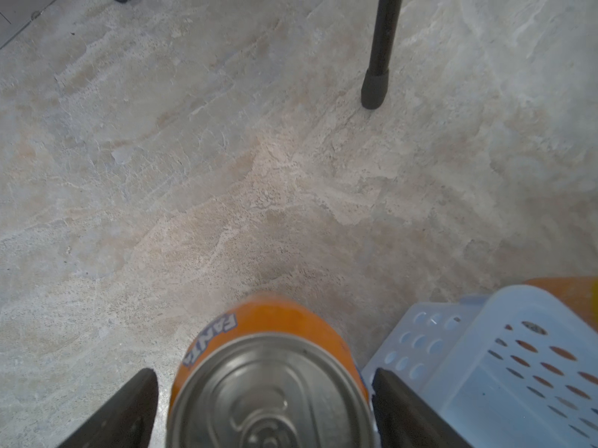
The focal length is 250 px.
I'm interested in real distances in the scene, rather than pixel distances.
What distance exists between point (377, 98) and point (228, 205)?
141 mm

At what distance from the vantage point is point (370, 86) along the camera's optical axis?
20.7 centimetres

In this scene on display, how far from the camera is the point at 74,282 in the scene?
166 millimetres

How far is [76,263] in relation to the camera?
169mm

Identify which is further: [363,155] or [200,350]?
[363,155]

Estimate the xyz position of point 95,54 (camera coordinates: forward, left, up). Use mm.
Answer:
(206, 179, 139)

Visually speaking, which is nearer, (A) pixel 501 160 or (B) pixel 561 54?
(A) pixel 501 160

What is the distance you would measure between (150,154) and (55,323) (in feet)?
0.454

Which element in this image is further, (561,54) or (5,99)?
(561,54)

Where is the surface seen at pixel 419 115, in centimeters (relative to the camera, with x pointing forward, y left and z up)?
(22.9, -9.7, 8.3)

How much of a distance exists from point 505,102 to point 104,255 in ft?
1.125

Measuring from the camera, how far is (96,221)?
177 mm

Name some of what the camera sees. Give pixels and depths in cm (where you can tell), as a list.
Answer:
- orange can [267,372]
- basket [479,329]: 10.8 cm

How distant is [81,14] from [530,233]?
0.415 m

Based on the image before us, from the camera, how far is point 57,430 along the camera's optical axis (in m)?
0.145

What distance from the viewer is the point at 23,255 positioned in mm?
164

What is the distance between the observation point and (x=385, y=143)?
0.220m

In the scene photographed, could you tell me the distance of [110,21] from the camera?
21.4 cm
